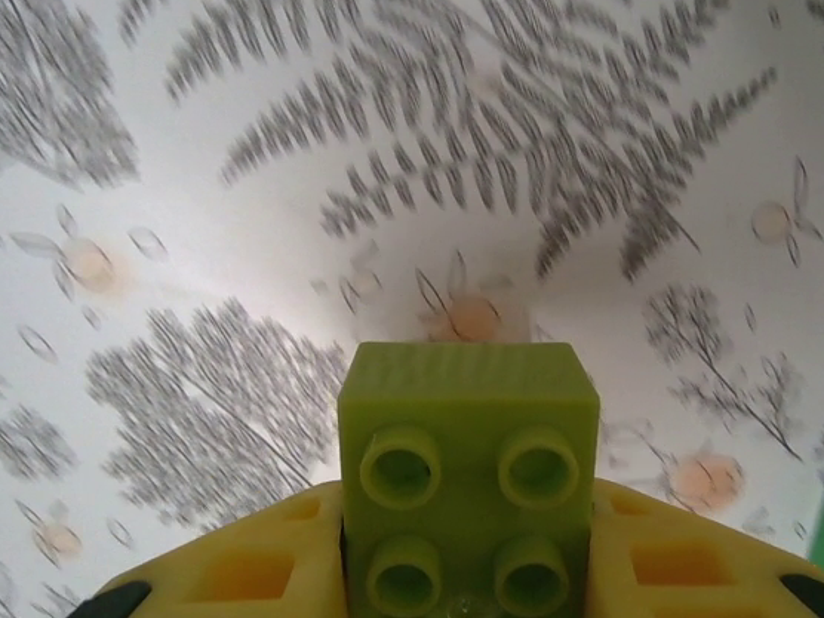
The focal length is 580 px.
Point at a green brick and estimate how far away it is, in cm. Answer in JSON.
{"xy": [466, 557], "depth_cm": 7.5}
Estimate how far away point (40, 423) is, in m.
0.130
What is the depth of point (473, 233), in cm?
12.1
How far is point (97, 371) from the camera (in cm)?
12.7
